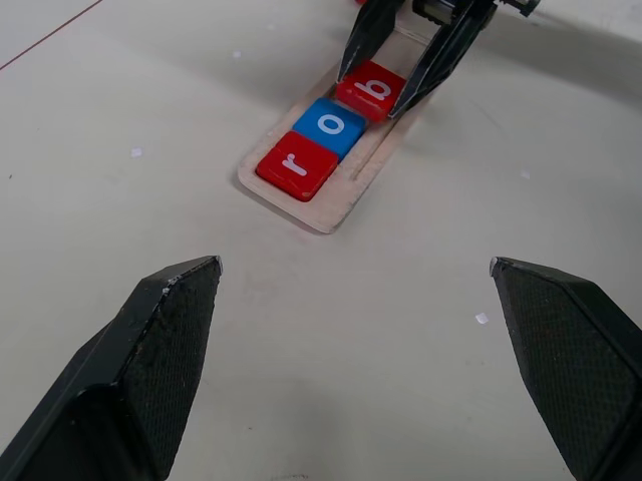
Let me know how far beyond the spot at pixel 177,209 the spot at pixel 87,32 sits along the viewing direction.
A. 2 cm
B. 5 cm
B.
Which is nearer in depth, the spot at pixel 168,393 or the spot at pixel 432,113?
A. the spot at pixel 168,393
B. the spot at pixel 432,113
A.
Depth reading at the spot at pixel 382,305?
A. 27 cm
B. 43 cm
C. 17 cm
C.
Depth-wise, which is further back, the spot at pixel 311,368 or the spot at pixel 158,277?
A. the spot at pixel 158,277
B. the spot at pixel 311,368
B.
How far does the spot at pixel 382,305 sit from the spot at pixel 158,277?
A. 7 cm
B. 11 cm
B.
